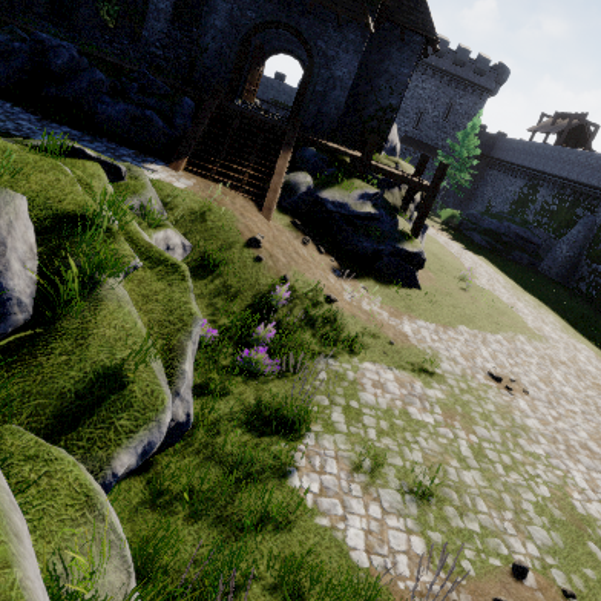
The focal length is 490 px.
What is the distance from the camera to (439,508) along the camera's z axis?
809 cm

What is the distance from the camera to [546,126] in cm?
4719

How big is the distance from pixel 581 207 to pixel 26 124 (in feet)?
128

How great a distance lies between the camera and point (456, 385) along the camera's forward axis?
12563mm

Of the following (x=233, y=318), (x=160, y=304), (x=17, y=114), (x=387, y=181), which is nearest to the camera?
(x=160, y=304)

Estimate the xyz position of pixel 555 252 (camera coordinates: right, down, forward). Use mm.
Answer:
(20313, -3896, 37191)

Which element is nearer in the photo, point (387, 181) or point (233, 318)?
point (233, 318)

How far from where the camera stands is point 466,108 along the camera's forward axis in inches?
2082

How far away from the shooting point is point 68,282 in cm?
609

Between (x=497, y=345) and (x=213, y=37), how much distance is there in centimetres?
1600

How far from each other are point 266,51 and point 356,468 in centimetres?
2792

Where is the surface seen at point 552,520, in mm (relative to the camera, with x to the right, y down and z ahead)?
(4568, 3931, 8790)

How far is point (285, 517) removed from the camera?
692cm

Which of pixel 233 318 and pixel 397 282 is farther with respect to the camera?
pixel 397 282

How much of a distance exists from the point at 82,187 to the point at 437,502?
785 centimetres

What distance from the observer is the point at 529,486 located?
952cm

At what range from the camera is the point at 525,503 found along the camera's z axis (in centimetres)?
897

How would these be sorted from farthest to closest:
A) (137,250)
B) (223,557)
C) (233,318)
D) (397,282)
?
(397,282)
(233,318)
(137,250)
(223,557)

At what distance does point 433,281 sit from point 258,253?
10708 millimetres

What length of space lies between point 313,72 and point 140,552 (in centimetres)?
1844

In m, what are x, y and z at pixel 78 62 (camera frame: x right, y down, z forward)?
(-7.15, -7.81, 16.08)

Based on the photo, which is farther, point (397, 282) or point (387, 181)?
point (387, 181)

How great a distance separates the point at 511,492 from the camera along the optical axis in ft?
30.0
